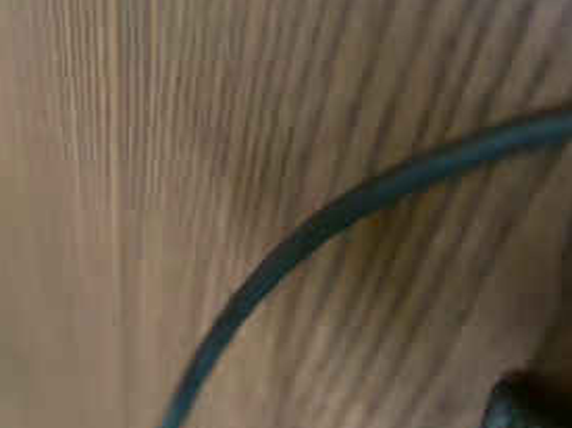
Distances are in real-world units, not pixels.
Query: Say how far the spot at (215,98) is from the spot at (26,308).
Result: From the spot at (215,98) to the spot at (26,308) it is 21.7 cm.
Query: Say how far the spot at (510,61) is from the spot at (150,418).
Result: From the spot at (510,61) to the spot at (150,418) it is 18.7 cm.
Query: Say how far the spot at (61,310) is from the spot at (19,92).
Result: From the spot at (61,310) to the spot at (19,92) it is 9.9 cm.
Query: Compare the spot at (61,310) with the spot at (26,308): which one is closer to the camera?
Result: Weighing the spot at (61,310) against the spot at (26,308) for camera distance, the nearer is the spot at (61,310).
